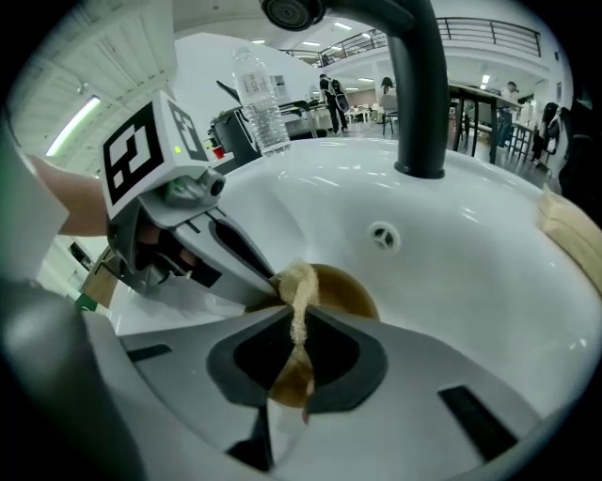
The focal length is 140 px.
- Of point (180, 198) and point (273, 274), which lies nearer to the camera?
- Point (180, 198)
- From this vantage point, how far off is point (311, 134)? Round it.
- Approx. 82 centimetres
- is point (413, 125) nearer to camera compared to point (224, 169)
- Yes
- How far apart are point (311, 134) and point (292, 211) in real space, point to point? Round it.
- Approx. 90 centimetres
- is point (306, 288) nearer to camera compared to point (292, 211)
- Yes
